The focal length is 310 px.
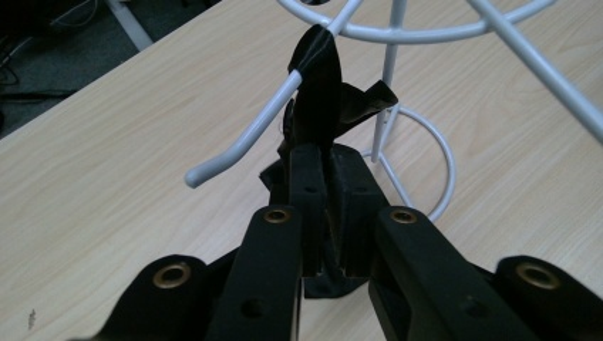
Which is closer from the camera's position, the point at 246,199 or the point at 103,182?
the point at 246,199

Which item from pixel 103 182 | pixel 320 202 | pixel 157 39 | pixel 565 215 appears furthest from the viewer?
pixel 157 39

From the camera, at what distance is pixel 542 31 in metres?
0.332

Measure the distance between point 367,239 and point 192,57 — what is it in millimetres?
359

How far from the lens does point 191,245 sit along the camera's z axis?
27.5cm

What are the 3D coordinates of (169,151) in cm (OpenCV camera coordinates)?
(-13.5, -1.9, 32.0)

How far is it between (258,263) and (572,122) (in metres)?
0.347

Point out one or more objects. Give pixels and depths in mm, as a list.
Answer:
- black bow (320, 100): 101 mm

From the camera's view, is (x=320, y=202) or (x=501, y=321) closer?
(x=501, y=321)

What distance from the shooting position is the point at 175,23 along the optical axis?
1307 millimetres

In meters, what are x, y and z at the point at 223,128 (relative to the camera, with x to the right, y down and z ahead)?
(-0.080, -0.043, 0.324)

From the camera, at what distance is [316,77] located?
0.314 feet

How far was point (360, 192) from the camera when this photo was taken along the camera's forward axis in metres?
0.085

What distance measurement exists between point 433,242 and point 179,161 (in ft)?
0.952

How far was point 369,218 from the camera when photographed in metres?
0.084

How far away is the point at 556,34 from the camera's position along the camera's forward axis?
1.077 ft

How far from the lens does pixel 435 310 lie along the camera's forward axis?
0.049m

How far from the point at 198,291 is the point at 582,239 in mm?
305
